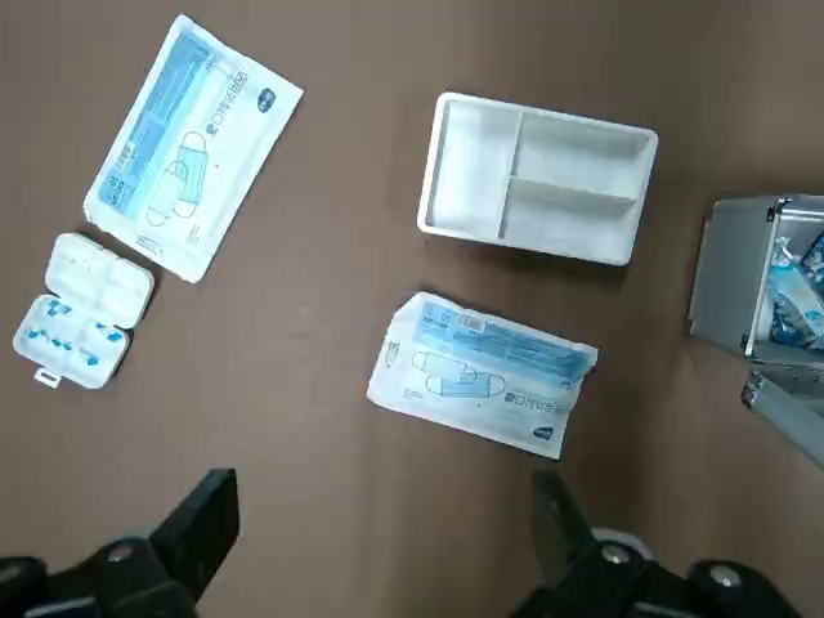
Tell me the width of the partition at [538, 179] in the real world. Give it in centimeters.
14.6 cm
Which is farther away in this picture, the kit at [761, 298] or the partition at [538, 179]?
the partition
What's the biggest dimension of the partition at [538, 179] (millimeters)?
236 mm
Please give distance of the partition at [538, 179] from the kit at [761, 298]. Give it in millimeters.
246 mm
